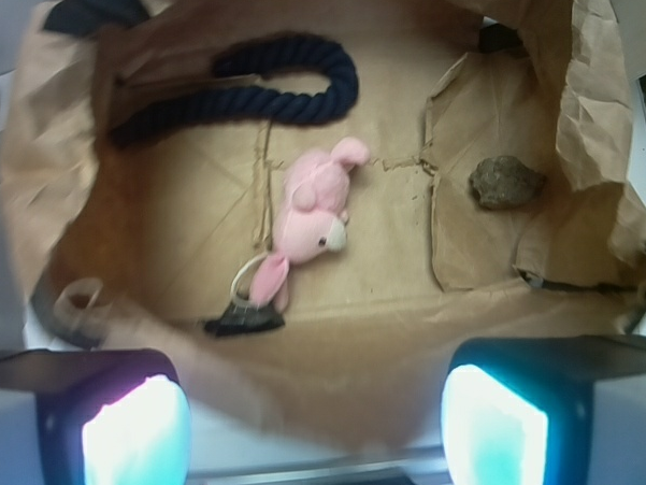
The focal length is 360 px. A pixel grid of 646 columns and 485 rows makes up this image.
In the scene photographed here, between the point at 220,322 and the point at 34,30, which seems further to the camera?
the point at 220,322

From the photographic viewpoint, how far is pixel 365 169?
229 mm

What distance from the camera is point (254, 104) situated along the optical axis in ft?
0.683

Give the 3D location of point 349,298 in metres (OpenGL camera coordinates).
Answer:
(0.017, -0.035, -0.223)

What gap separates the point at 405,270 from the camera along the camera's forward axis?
0.227m

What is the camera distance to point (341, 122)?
0.228 metres

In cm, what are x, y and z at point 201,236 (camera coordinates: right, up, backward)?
(-7.6, 0.4, -21.7)

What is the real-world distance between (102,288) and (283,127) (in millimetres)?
157

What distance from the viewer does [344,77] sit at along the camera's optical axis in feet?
0.712

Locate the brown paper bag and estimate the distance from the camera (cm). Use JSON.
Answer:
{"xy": [576, 103], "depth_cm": 14.0}

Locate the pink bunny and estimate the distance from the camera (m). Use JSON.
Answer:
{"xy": [310, 215], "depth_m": 0.189}

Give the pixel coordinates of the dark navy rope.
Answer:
[267,93]

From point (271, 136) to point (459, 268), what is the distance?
14.3 centimetres

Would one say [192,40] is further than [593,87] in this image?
Yes

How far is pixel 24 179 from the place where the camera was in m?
0.121

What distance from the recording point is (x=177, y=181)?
0.218 meters

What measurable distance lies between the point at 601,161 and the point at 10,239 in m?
0.217

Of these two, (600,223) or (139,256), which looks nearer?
(600,223)

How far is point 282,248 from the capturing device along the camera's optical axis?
19.1 cm

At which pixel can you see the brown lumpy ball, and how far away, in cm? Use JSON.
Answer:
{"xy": [504, 183], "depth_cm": 20.6}

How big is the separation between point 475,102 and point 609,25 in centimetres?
9.6
